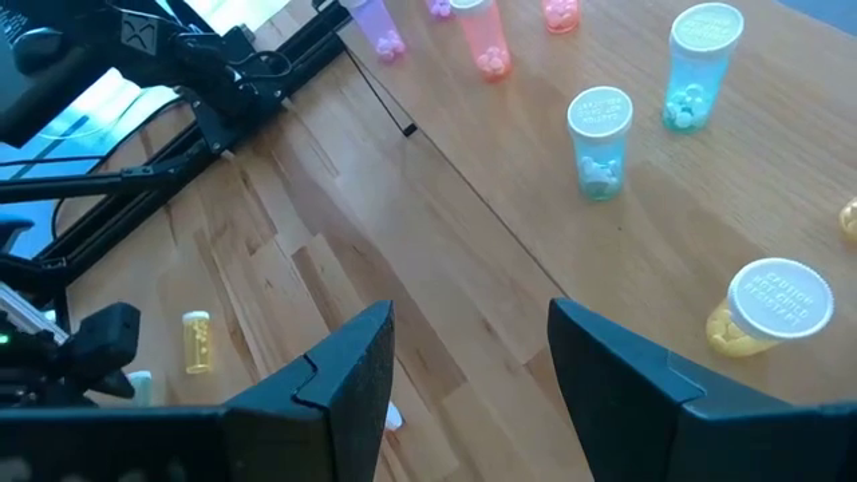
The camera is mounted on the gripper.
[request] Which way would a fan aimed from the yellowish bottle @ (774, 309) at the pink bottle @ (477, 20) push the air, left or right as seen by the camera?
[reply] Left.
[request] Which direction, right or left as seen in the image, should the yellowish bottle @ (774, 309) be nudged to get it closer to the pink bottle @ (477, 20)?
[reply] Left.
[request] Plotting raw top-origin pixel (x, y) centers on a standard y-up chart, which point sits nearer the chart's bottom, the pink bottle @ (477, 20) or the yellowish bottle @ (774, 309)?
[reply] The pink bottle.
